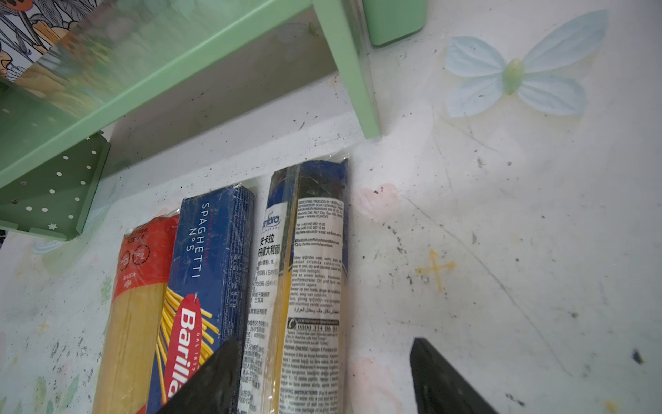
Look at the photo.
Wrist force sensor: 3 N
Q: Compare the worktop at 501,215 with the spot at 120,394: which one is closer to the camera? Answer in a sentence.
A: Comparing the worktop at 501,215 with the spot at 120,394, the nearer to the camera is the worktop at 501,215.
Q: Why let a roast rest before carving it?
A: Resting lets the juices settle back into the meat so less runs out when you cut it.
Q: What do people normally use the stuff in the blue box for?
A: It's normally boiled and eaten as a meal, usually with a sauce.
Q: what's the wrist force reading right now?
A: 3 N
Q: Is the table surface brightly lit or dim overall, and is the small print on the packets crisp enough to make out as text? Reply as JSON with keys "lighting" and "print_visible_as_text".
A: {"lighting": "dim", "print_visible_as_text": true}
Q: How far is the Barilla packet at 210,258 from me, looking through this camera in mm? Answer in a sentence.
A: The Barilla packet at 210,258 is at a depth of 205 mm.
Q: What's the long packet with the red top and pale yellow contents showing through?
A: It's a packet of dry spaghetti-style pasta.
